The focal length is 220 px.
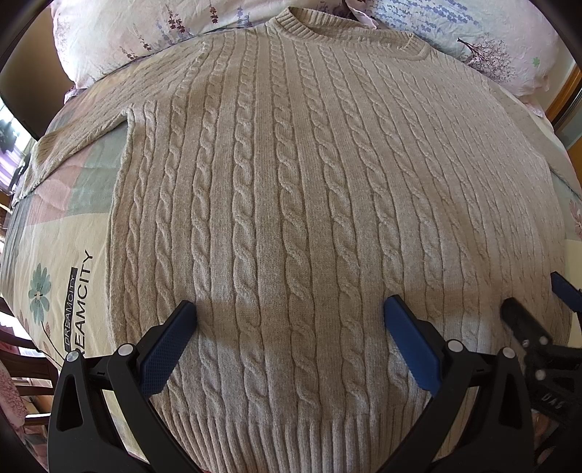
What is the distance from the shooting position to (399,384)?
0.09 m

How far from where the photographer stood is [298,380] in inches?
3.78

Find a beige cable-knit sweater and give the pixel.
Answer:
(291, 203)

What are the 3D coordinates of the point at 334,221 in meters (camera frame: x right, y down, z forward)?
(0.024, -0.008, 0.119)

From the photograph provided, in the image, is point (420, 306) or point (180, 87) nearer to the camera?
point (420, 306)

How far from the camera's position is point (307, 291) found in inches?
4.29

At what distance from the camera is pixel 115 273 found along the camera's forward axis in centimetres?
11.1

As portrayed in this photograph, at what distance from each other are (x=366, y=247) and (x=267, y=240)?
0.05m

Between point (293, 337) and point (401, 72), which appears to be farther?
point (401, 72)

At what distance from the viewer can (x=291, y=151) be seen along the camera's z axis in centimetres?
13.2

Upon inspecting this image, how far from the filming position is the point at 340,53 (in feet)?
0.56

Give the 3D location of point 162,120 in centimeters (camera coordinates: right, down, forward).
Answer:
(-10.2, -9.2, 14.1)

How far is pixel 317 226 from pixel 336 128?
0.07m

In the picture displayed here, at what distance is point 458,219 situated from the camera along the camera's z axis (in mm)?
118

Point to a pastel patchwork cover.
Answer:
[54, 262]

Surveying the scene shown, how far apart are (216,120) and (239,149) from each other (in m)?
0.04

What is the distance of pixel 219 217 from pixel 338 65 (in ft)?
0.57

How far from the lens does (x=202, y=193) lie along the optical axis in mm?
125

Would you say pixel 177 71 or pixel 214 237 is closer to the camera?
pixel 214 237
